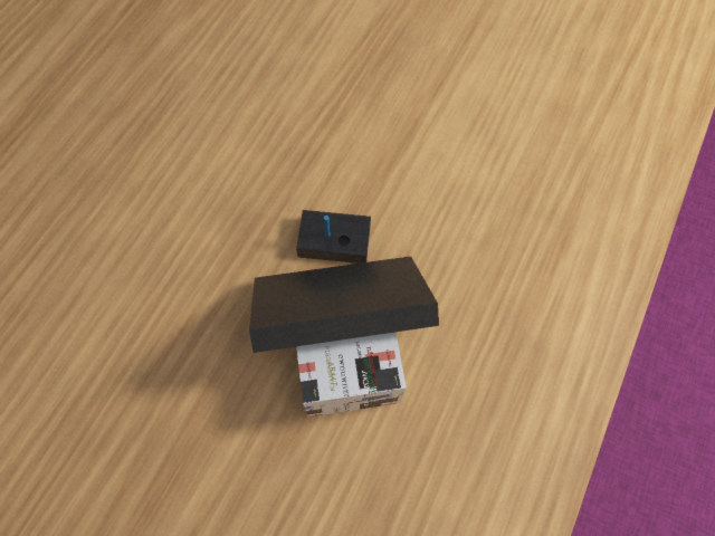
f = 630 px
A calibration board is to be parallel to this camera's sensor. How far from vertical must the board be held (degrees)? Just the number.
67
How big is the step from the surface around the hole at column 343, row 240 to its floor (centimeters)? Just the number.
0.8
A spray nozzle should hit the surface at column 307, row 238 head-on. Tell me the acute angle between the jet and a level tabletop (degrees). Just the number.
90
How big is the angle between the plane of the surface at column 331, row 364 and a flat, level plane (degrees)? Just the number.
0
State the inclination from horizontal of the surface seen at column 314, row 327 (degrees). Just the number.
45
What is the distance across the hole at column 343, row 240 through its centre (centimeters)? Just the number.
1.2
